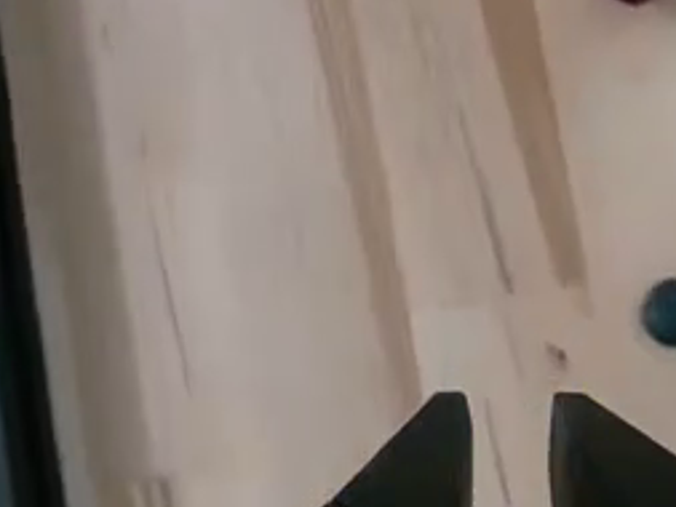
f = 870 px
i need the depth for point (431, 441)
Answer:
It's 8.8 centimeters away.
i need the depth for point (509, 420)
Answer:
It's 20.0 centimeters away.
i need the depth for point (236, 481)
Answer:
It's 21.7 centimeters away.
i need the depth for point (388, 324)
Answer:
It's 21.0 centimeters away.
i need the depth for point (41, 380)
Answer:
It's 23.1 centimeters away.
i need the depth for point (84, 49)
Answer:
It's 23.9 centimeters away.
